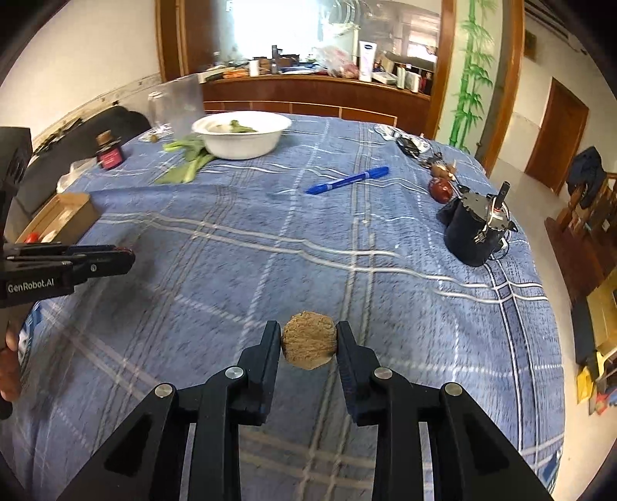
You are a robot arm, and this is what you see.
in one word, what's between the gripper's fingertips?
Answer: ball
Is the rough round cake seen at (308, 339) more than 30 cm from where the picture was taken? Write 1 for yes and 0 for no.
Answer: 0
When you look at this photo, can you tell me which of the two, pixel (418, 209) or pixel (319, 273), is positioned farther away from the camera that took it?
Answer: pixel (418, 209)
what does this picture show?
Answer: a table with a blue plaid cloth holding a white bowl, a blue pen, a black pot and some other bits, with a robot gripper in front and a mirror and counter behind.
In this picture, how far from the camera is the capped marker pen seen at (349, 179)?
Answer: 28.4 cm
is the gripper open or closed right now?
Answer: partly closed, around something
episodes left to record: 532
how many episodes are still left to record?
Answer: there are 532 episodes left to record.
